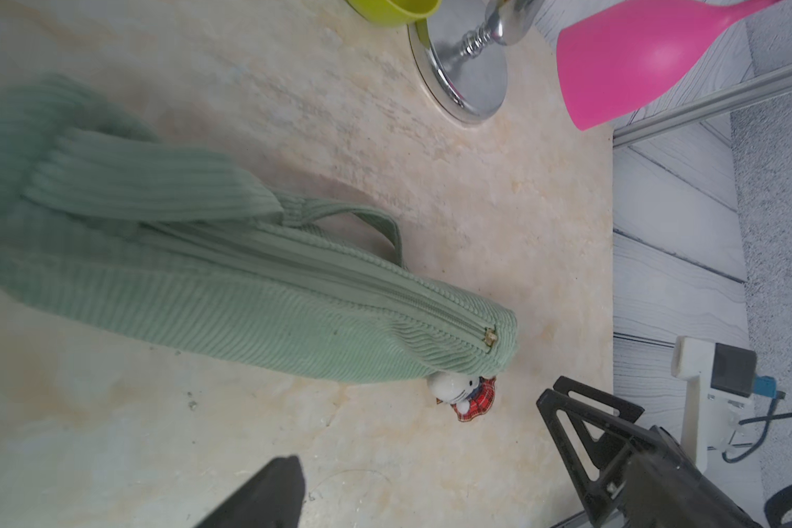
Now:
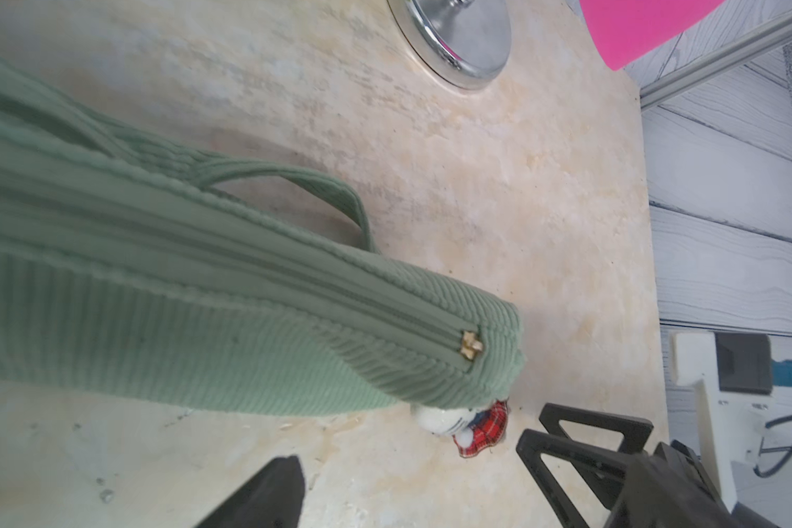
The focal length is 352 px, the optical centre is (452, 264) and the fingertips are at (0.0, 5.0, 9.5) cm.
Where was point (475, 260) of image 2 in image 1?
[463, 264]
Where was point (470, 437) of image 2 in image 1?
[467, 406]
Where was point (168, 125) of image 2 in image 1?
[249, 139]
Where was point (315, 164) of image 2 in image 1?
[349, 176]
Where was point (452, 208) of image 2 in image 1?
[449, 219]
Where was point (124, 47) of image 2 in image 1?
[224, 79]
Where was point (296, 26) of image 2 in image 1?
[343, 67]
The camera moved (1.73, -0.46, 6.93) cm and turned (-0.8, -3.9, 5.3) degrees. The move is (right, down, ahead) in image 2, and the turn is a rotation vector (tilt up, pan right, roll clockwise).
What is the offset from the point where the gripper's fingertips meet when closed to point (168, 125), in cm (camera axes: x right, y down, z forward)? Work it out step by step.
In image 1: (249, 139)
Lens distortion: small
Without the rotation = (249, 139) rotated by (0.8, 3.9, -5.3) degrees = (269, 156)
Parallax in x = 269 - 168 = 101 px
Pixels from centre = 269 - 452 = -183 px
Depth = (focal length * move right - pixels from centre * move ahead) / parallax = (352 * 1.73 - (-183) * 6.93) / 101 = (608.96 - (-1268.19)) / 101 = 1877.15 / 101 = 18.6 cm
Right of the camera ~ -15.1 cm
Down from the camera ~ -6.9 cm
From the fingertips = (right, down, depth) - fingertips = (-15.1, -6.9, 18.6) - (0.0, 5.0, 9.5) = (-15.1, -11.9, 9.1) cm
Between the fingers? no
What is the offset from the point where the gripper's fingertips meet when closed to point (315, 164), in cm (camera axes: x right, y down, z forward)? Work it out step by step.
In image 1: (349, 176)
Lens distortion: small
Without the rotation = (349, 176) rotated by (0.8, 3.9, -5.3) degrees = (366, 181)
Parallax in x = 366 - 315 = 51 px
Pixels from centre = 366 - 452 = -86 px
Depth = (focal length * move right - pixels from centre * move ahead) / parallax = (352 * 1.73 - (-86) * 6.93) / 51 = (608.96 - (-595.98)) / 51 = 1204.94 / 51 = 23.6 cm
Right of the camera ~ -9.2 cm
Down from the camera ~ -6.3 cm
From the fingertips = (right, down, depth) - fingertips = (-9.2, -6.3, 23.6) - (0.0, 5.0, 9.5) = (-9.2, -11.3, 14.1) cm
Between the fingers? no
